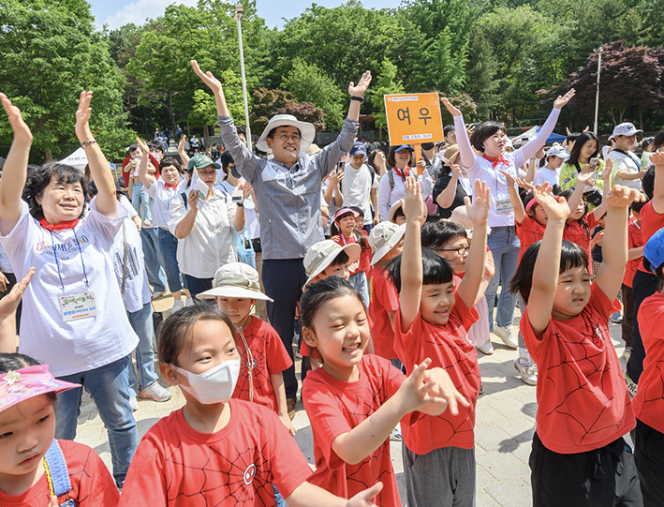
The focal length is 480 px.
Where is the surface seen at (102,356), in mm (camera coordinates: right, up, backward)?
(-1197, -537, -2505)

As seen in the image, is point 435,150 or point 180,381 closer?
point 180,381

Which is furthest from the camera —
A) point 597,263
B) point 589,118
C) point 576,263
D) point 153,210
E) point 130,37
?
point 130,37

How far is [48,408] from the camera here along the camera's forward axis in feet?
4.88

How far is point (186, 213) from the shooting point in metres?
4.51

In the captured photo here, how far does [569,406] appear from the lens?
199 cm

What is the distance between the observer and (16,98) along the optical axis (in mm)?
21304

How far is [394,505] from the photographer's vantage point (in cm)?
184

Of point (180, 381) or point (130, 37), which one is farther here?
point (130, 37)

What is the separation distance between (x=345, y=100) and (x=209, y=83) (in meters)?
36.1

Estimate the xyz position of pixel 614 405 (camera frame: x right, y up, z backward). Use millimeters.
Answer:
(1161, -623, -1988)

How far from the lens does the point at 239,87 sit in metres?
30.6

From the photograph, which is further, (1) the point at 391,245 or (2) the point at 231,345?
(1) the point at 391,245

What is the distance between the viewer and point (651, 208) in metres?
3.66

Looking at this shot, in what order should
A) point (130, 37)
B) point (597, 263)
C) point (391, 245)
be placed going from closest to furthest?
point (391, 245) < point (597, 263) < point (130, 37)

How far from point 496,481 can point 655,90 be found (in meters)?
36.2

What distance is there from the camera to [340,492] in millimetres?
1721

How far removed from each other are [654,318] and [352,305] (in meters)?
1.39

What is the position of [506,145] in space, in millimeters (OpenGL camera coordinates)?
(1848, 1142, -5159)

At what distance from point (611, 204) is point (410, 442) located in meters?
1.37

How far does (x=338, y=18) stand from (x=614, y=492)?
43.3 metres

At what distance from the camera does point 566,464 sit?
196 cm

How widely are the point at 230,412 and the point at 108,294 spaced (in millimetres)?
1310
